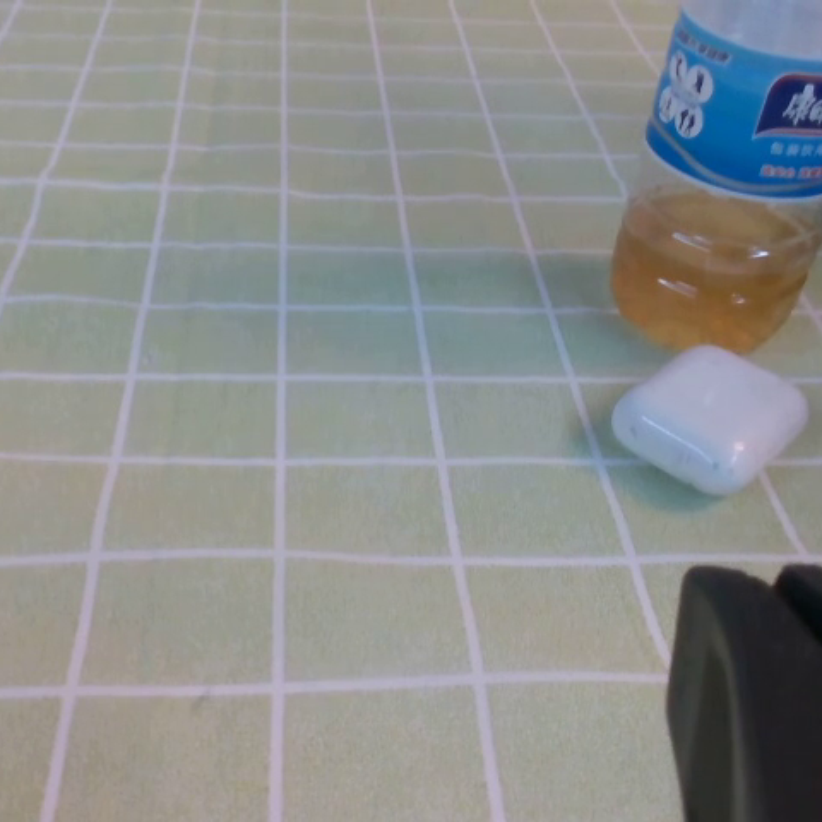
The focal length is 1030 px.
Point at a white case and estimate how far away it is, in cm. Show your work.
Location: (711, 416)
Edges: (645, 382), (777, 454)
Apparent size = sqrt((777 - 645)^2 + (454 - 382)^2) = 150 px
Real size: about 4.1 cm
Depth = focal length * real size / apparent size = 1030 * 4.1 / 150 = 28.2 cm
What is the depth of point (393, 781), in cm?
22.6
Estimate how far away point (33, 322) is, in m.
0.344
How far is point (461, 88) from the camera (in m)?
0.499
